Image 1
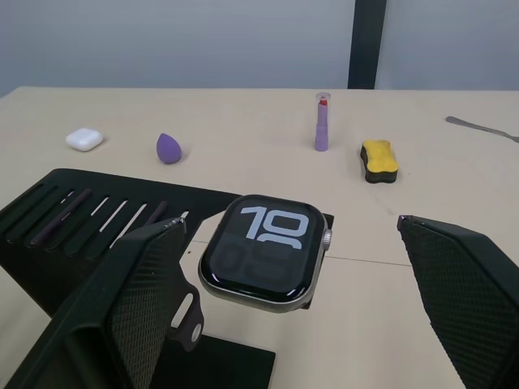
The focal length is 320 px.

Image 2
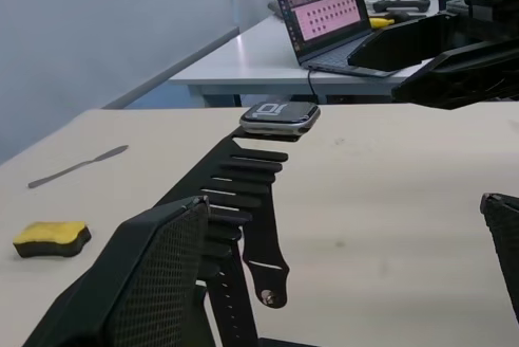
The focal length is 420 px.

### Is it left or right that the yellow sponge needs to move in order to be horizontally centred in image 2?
right

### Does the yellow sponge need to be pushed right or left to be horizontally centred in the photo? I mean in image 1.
left

